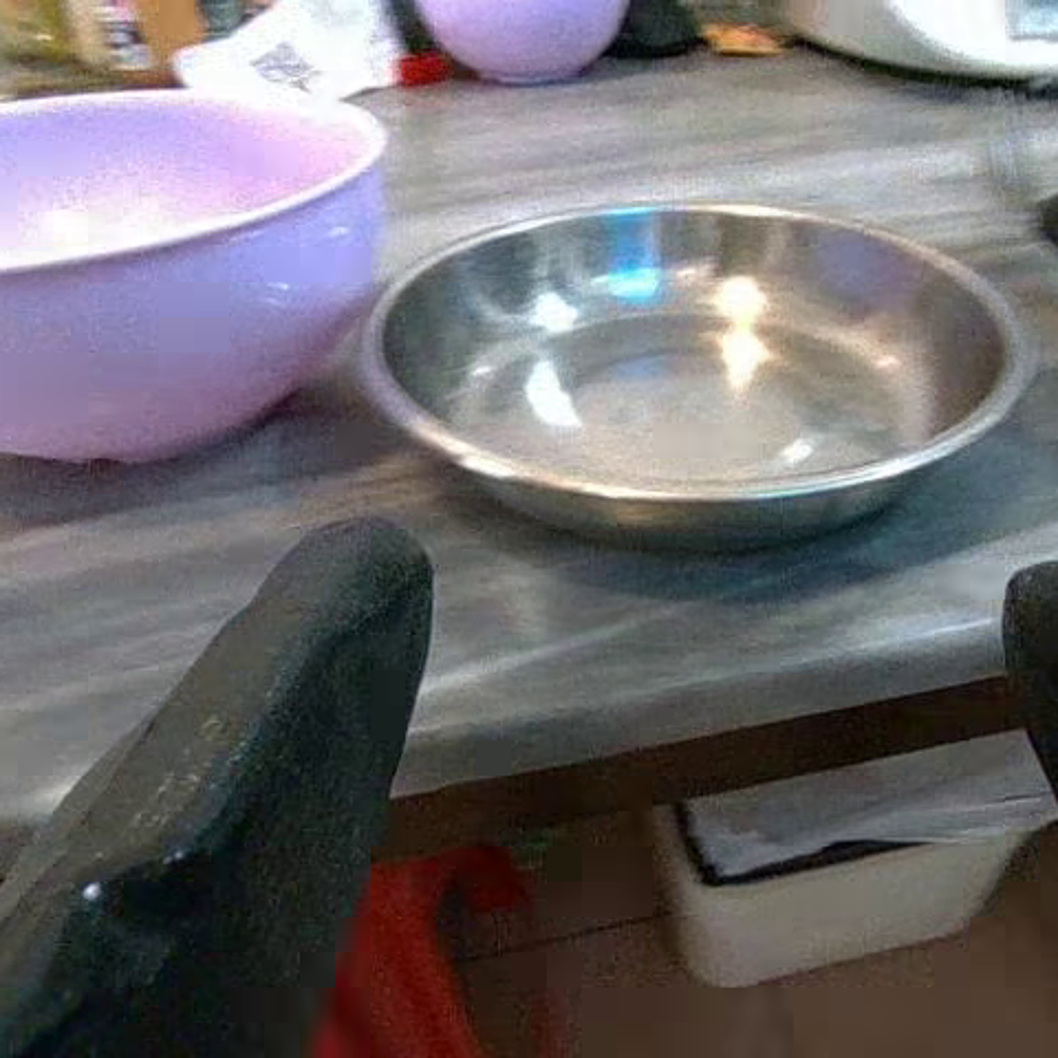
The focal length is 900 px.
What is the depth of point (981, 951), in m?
0.86
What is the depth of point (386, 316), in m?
0.22
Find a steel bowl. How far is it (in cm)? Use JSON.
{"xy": [693, 364], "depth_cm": 25.3}
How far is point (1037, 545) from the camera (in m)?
0.20
